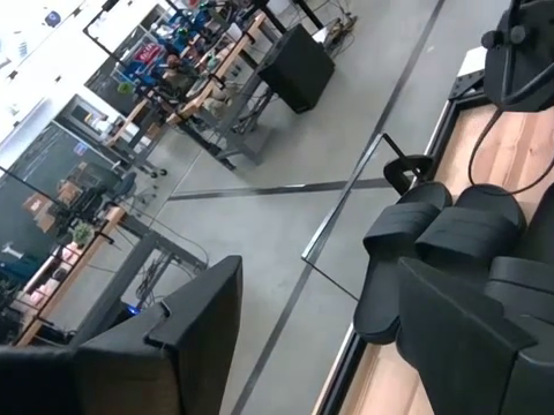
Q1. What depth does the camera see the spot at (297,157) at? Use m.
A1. The spot at (297,157) is at a depth of 3.316 m.

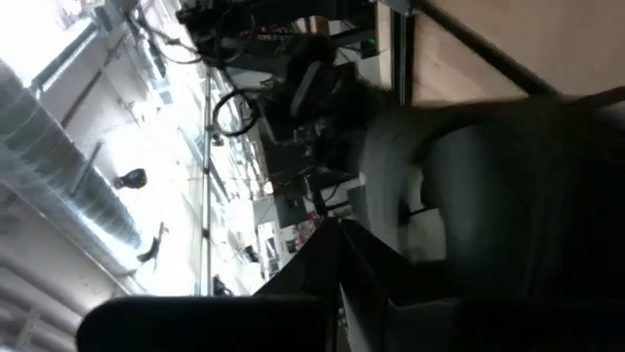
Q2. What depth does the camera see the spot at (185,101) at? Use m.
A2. The spot at (185,101) is at a depth of 4.829 m.

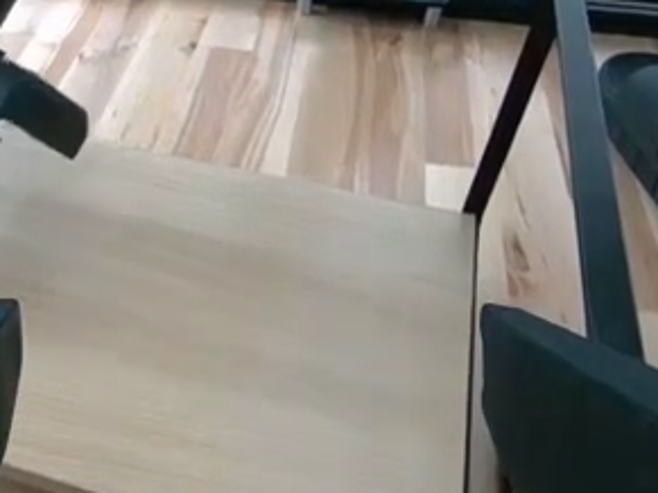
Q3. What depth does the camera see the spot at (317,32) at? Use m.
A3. The spot at (317,32) is at a depth of 0.614 m.

